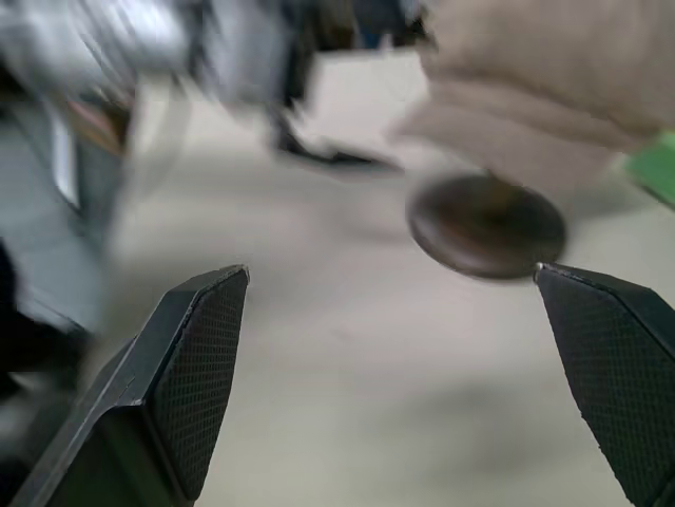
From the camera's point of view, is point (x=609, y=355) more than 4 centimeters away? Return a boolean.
True
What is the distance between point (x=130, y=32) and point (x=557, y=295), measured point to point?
About 25.0 centimeters
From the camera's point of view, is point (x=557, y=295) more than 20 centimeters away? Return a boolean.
False
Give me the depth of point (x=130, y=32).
About 22.9 centimeters
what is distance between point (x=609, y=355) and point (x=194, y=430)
About 7.4 centimeters
